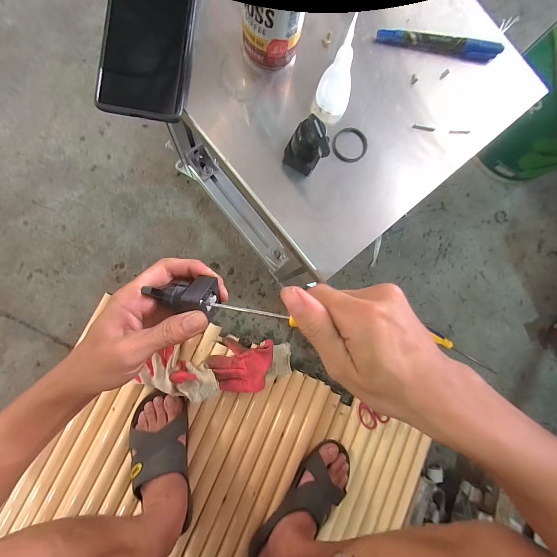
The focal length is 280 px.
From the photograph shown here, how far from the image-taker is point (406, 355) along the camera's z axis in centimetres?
16.9

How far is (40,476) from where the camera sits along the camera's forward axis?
20.37 inches

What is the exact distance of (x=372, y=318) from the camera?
0.534ft

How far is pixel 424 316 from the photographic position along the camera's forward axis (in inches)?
26.10

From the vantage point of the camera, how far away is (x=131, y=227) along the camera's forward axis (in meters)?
0.60

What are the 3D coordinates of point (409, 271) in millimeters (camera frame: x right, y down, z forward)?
(311, -16, 670)

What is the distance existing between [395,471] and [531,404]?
1.282ft

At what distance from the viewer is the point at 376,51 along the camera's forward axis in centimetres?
29.7

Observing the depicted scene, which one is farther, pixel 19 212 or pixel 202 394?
pixel 19 212

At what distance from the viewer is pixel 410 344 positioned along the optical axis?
172 millimetres

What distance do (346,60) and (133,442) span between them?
630 millimetres

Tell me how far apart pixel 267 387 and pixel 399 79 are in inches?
20.52

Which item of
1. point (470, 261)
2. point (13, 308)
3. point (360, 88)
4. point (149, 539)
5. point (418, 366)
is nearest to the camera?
point (418, 366)

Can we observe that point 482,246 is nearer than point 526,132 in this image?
No

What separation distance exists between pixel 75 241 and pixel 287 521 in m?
0.67

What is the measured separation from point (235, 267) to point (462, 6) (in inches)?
20.02

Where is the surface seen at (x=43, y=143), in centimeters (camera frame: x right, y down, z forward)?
(-49.5, -28.4, 59.8)

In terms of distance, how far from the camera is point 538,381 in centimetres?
69.4

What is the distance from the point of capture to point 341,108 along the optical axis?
0.927 ft

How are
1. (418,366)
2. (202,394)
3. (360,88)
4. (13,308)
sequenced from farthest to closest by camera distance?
(13,308), (202,394), (360,88), (418,366)

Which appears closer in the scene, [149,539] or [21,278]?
[149,539]

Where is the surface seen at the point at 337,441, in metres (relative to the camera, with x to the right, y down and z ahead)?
(0.120, 0.334, 0.579)

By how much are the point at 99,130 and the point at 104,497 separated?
73.0cm
